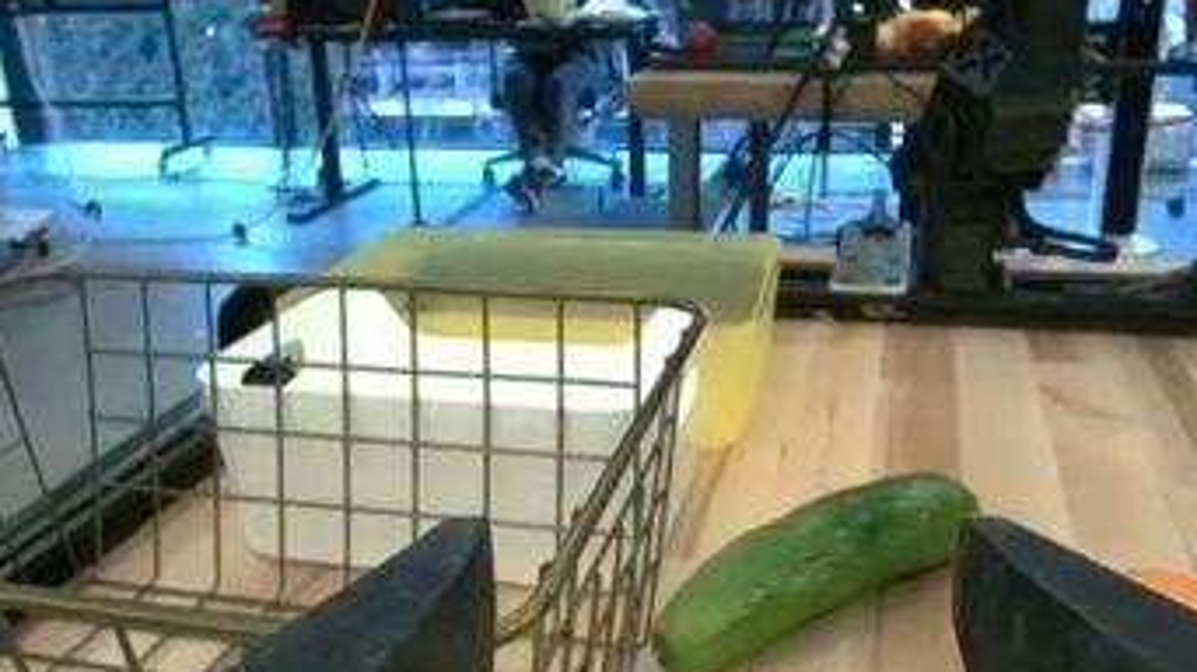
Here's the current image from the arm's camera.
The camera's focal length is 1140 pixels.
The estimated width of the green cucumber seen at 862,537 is 1.6 in.
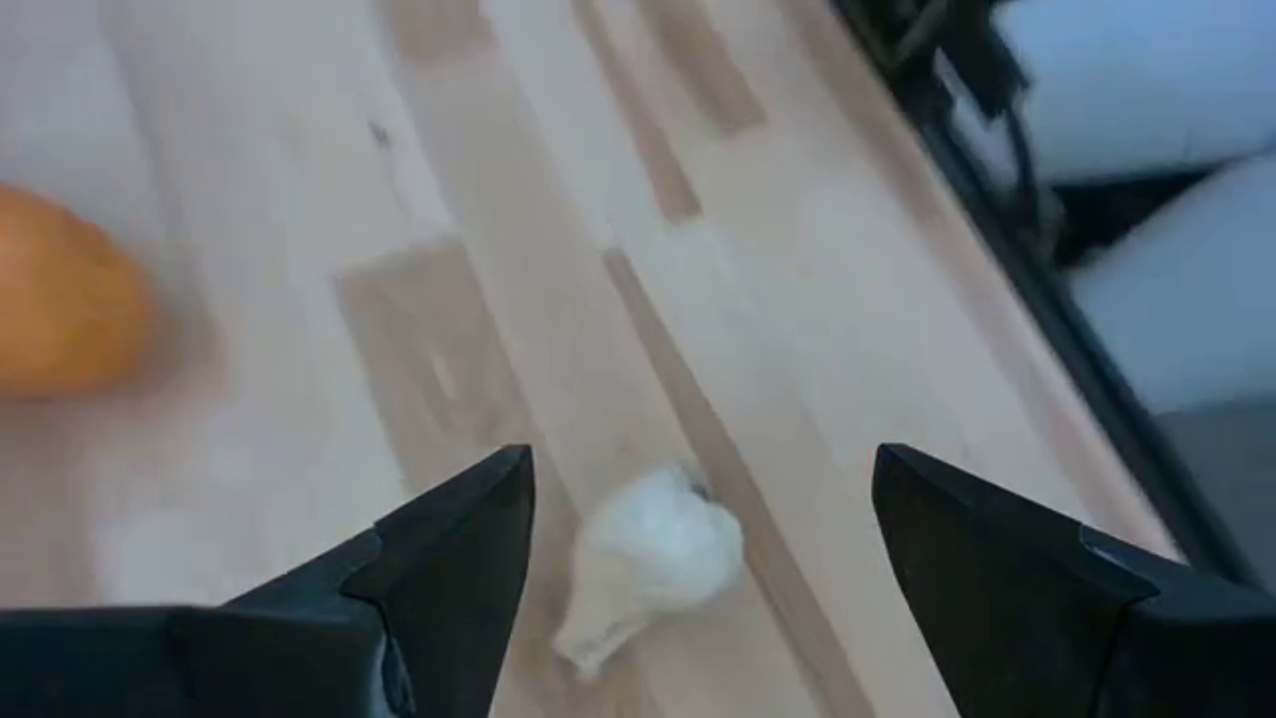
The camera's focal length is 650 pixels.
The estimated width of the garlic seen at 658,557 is 1.3 in.
